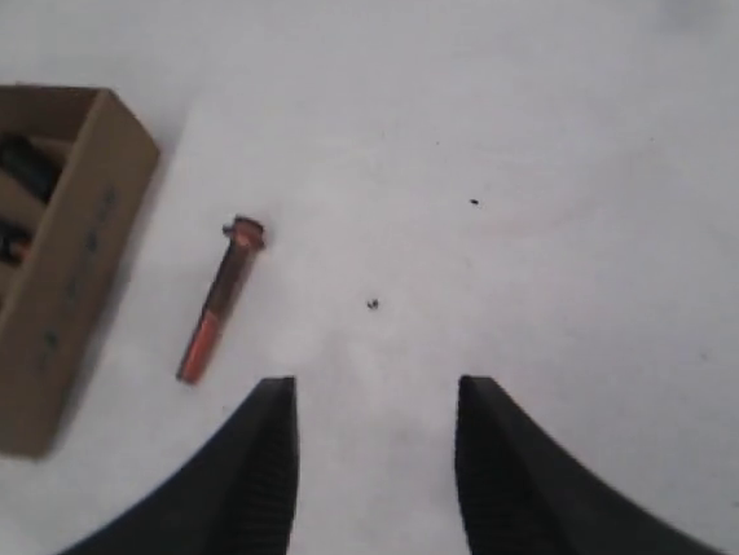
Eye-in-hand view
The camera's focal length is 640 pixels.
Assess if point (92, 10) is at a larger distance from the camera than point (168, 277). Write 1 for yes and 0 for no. 1
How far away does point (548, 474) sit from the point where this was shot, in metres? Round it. 0.08
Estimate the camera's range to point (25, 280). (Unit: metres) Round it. 0.25
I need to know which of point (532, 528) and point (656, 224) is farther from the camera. point (656, 224)
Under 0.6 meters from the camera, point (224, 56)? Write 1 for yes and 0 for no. 1
